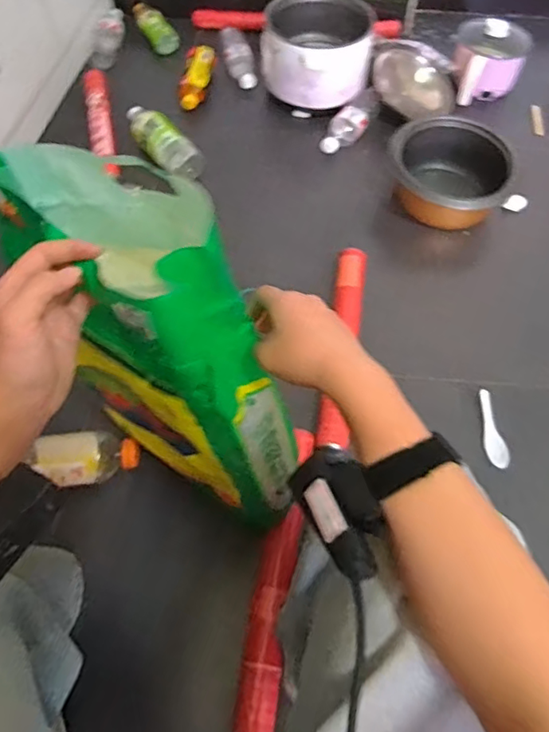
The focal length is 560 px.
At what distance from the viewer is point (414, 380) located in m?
0.98

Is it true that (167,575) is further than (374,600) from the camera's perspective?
Yes

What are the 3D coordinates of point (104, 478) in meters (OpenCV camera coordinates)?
(-0.250, 0.150, 0.884)

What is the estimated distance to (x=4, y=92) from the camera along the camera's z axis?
1.00m

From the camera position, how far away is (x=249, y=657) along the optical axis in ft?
2.55

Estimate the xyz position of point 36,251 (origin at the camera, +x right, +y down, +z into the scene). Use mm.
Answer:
(-165, -83, 380)

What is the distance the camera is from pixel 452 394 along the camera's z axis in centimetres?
95.1

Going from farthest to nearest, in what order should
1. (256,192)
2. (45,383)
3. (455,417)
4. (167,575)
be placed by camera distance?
1. (256,192)
2. (455,417)
3. (167,575)
4. (45,383)

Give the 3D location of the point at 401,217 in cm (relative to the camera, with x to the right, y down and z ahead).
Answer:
(26.5, -31.5, 110.8)

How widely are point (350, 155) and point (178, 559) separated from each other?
850mm

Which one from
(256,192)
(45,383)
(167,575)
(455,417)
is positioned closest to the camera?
(45,383)

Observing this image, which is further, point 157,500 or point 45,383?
point 157,500

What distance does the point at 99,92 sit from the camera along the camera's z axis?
1193mm

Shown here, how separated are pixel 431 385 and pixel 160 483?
461 mm

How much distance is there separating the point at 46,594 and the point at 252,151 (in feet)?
3.06

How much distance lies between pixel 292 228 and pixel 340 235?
10.2 centimetres

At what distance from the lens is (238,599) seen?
0.83 metres

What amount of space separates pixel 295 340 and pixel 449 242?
0.80 meters

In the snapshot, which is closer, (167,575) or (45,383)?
(45,383)

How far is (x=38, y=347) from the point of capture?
354 millimetres

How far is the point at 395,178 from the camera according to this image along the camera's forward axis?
42.30 inches

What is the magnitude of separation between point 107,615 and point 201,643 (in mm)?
127

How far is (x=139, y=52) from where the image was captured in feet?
4.51
